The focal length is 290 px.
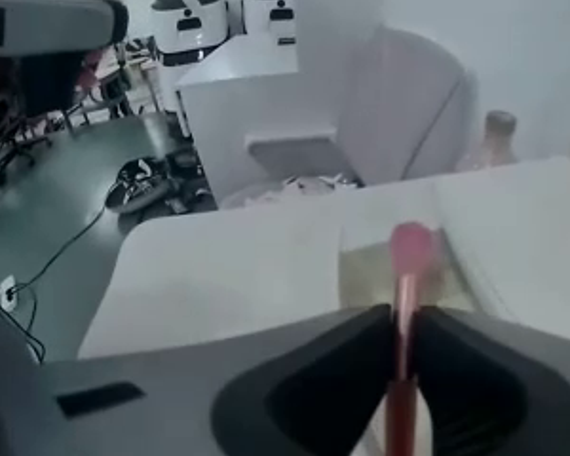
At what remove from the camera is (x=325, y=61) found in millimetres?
706

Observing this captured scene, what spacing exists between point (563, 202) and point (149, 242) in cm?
37.7

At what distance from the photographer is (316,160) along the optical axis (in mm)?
886

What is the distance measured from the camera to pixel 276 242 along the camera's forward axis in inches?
11.33

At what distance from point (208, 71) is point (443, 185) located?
0.908m

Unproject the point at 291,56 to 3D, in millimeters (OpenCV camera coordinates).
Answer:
(-14, -575, 894)

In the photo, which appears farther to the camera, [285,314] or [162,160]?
[162,160]

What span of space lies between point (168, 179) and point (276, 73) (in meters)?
1.056

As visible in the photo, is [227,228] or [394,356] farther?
[227,228]

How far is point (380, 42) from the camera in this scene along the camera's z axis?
560 millimetres

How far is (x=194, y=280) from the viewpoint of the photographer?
0.280 m

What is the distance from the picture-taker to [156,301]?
277 mm

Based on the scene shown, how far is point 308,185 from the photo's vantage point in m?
0.876

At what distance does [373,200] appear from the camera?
296 millimetres

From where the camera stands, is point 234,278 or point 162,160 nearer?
point 234,278

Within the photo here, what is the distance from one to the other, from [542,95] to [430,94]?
199 millimetres

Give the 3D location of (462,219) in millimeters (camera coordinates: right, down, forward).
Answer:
(95, -1, 137)
